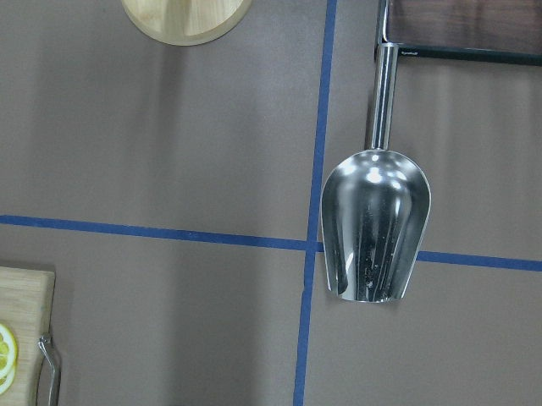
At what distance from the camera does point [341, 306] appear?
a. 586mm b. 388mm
b.
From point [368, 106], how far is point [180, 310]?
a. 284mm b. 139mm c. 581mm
a.
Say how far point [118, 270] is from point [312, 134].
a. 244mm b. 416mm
a.
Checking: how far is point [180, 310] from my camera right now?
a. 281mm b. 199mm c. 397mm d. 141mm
c.
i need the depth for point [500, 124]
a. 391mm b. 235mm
a.
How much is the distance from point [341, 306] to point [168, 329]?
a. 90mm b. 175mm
b.
